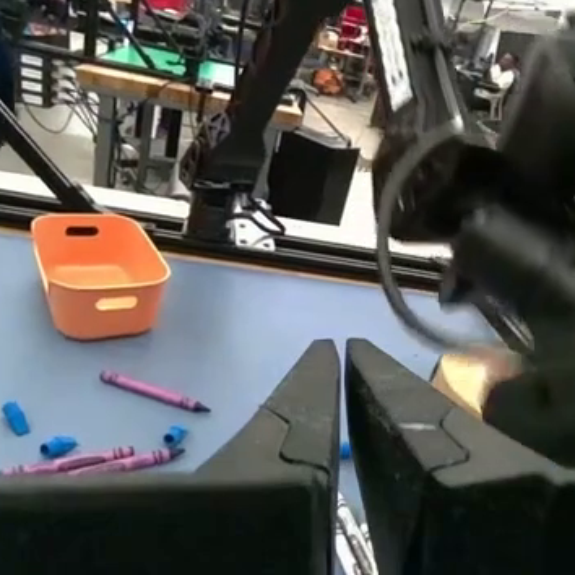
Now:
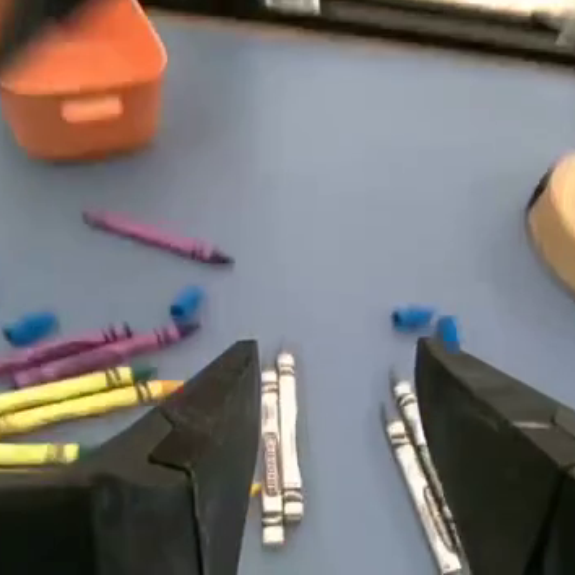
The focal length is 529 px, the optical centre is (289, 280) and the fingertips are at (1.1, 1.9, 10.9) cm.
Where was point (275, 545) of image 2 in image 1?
out of view
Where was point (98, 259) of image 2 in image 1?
[110, 404]
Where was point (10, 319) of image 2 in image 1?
[46, 439]
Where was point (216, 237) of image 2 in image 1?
[198, 394]
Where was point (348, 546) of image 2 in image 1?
out of view
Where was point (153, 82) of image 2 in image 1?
[160, 286]
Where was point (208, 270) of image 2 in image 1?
[192, 415]
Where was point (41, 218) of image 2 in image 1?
[68, 375]
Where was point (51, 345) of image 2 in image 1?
[74, 458]
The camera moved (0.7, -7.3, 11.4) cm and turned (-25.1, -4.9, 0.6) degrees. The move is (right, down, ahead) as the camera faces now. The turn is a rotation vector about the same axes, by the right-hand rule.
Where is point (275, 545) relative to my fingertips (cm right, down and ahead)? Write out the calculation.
Match in image 1: out of view, so can't triangulate
Depth by eye ≈ 21.9 cm
Right of the camera = (x - centre x) * depth / focal length = (275 - 289) * 21.9 / 529 = -0.6 cm
Down from the camera = (y - centre y) * depth / focal length = (545 - 280) * 21.9 / 529 = 11.0 cm
Offset = (right, down, depth) - fingertips = (-0.6, 11.0, 21.9) - (1.1, 1.9, 10.9) = (-1.7, 9.1, 11.0) cm
If I closed now, would that point be between the fingertips? no
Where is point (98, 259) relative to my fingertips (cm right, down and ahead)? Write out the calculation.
Match in image 1: (110, 404)
Lens distortion: small
With the camera's turn undone = (110, 404) rotated by (25.1, 4.9, -0.6) degrees = (161, 170)
Parallax in y = 170 - 259 = -89 px
Pixels from centre = 170 - 280 = -110 px
Depth = (focal length * move down - pixels from centre * move ahead) / parallax = (529 * (-7.3) - (-110) * 11.4) / (-89) = (-3861.7 - (-1254)) / (-89) = -2607.7 / (-89) = 29.3 cm
Right of the camera = (x - centre x) * depth / focal length = (98 - 289) * 29.3 / 529 = -10.6 cm
Down from the camera = (y - centre y) * depth / focal length = (259 - 280) * 29.3 / 529 = -1.2 cm
Offset = (right, down, depth) - fingertips = (-10.6, -1.2, 29.3) - (1.1, 1.9, 10.9) = (-11.7, -3.1, 18.4) cm
If I closed now, would that point be between the fingertips? no
